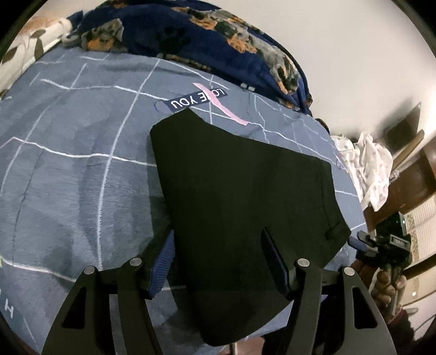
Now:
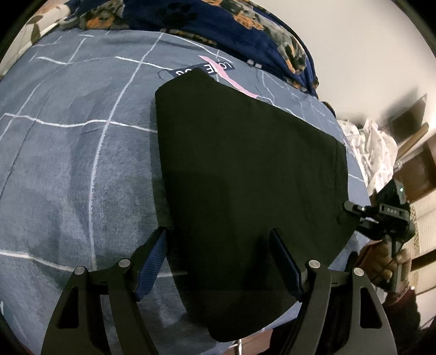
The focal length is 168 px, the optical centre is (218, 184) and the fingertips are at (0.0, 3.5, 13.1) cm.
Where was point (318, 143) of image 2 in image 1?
[306, 166]
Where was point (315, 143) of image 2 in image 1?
[303, 165]
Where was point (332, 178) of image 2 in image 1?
[320, 196]
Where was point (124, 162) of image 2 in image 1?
[126, 194]
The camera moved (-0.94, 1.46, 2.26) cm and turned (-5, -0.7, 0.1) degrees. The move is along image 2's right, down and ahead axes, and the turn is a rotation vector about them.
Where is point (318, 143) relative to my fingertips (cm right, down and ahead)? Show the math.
Same point in image 1: (306, 166)
Lens distortion: too large to triangulate
Depth: about 20.7 cm
Right of the camera: about 14.5 cm
Down from the camera: about -5.9 cm
From the fingertips = (right, down, depth) - fingertips = (14.5, -5.9, 20.7) - (0.0, 3.5, 13.1) = (14.5, -9.4, 7.6) cm
Between the fingers? no
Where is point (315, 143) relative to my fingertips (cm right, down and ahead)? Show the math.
Same point in image 1: (303, 165)
Lens distortion: too large to triangulate
Depth: about 20.4 cm
Right of the camera: about 13.7 cm
Down from the camera: about -5.8 cm
From the fingertips = (right, down, depth) - fingertips = (13.7, -5.8, 20.4) - (0.0, 3.5, 13.1) = (13.7, -9.3, 7.3) cm
Between the fingers? no
